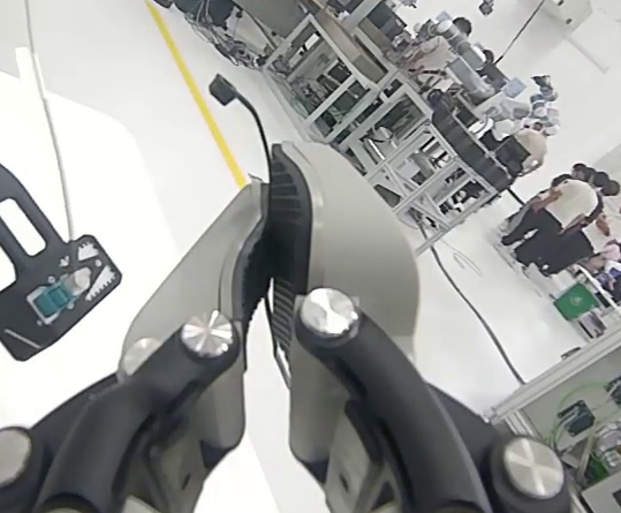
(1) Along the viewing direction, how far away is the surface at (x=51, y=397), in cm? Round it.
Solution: around 49 centimetres
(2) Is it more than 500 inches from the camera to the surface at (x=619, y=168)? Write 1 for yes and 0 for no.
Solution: 0
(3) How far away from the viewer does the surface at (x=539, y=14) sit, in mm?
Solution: around 6011 millimetres
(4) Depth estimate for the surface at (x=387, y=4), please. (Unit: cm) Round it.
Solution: around 493 centimetres
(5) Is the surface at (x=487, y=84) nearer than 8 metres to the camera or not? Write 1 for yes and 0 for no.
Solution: 1
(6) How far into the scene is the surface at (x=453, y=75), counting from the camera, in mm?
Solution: around 4490 millimetres
